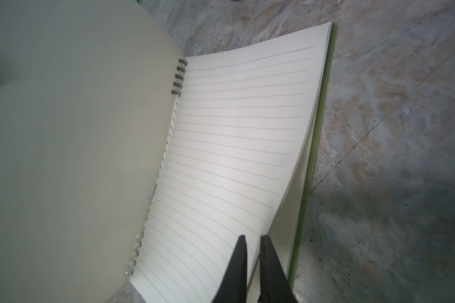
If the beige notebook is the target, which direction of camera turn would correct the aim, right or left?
left

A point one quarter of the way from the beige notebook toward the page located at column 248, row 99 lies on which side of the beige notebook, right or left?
right

